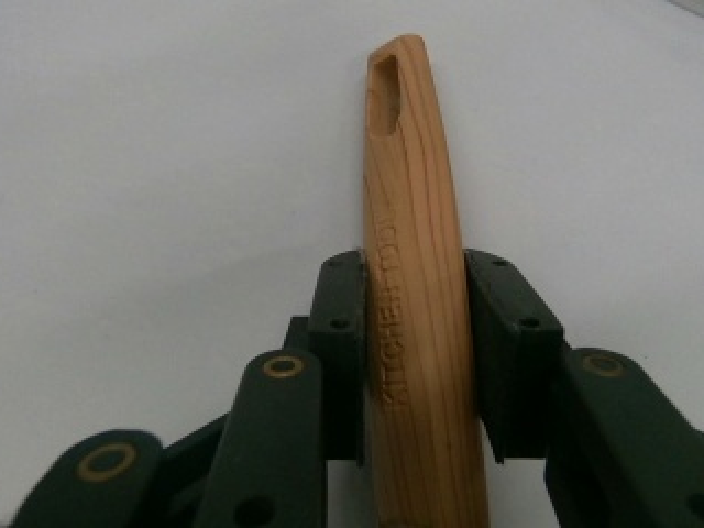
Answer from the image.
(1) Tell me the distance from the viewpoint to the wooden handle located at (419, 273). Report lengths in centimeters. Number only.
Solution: 8.3
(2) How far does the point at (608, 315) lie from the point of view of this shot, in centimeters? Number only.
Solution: 10.7
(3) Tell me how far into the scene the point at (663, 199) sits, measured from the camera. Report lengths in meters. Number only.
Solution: 0.114
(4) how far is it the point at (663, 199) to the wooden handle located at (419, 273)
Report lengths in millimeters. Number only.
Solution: 73
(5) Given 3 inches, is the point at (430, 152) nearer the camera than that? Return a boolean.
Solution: false
